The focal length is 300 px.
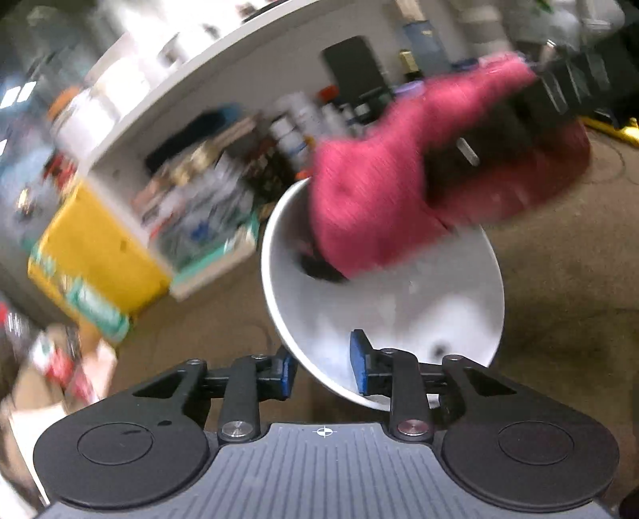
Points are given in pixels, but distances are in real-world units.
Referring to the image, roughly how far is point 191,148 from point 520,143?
461mm

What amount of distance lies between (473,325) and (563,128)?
0.113 meters

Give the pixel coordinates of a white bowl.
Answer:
(383, 308)

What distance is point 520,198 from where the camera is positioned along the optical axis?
0.096 meters

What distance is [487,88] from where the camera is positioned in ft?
0.291

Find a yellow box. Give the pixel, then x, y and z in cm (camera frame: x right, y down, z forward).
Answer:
[96, 248], at (-35.0, -3.5, 35.4)

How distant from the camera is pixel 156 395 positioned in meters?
0.073

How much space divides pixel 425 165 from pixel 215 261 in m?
0.317

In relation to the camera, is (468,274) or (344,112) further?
(344,112)

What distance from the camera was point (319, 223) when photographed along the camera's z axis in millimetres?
126

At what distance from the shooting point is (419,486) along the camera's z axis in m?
0.040

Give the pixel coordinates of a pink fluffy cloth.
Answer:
[383, 192]

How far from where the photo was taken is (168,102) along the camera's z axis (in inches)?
13.42

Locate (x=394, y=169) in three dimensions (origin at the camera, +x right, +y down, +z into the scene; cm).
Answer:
(2.8, -4.2, 11.6)

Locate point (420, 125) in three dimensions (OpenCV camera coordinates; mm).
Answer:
(39, -61, 109)

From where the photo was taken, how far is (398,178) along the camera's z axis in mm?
117

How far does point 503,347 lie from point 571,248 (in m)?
0.095

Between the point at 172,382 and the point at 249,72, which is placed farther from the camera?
the point at 249,72

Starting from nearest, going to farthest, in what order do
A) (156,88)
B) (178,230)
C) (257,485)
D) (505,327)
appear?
(257,485) → (505,327) → (156,88) → (178,230)

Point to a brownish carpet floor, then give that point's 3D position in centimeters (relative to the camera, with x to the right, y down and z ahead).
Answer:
(559, 280), at (15.1, 0.6, 15.0)

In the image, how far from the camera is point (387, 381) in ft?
0.321
